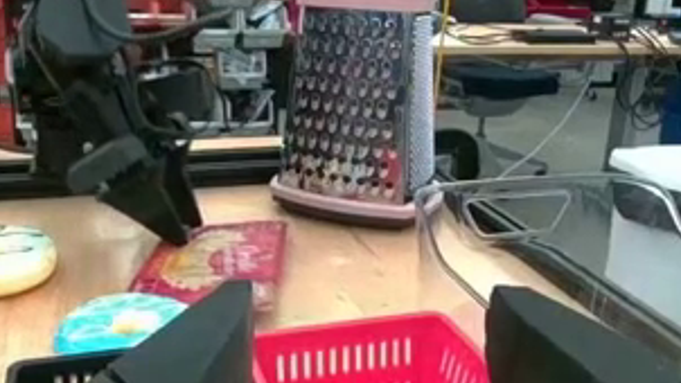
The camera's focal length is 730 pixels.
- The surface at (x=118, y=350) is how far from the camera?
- Estimated at 0.37 metres.
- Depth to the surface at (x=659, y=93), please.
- I'd estimate 3.18 metres.
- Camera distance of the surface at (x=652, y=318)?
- Its depth is about 0.49 metres.
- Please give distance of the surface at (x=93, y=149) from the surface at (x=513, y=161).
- 3.04 metres or so.
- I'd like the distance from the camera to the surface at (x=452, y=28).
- Approximately 2.91 metres.
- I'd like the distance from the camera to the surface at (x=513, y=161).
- I'd say 3.40 metres.
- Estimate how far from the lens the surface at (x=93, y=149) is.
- Maybe 0.52 metres.
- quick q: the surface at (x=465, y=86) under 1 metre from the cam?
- No
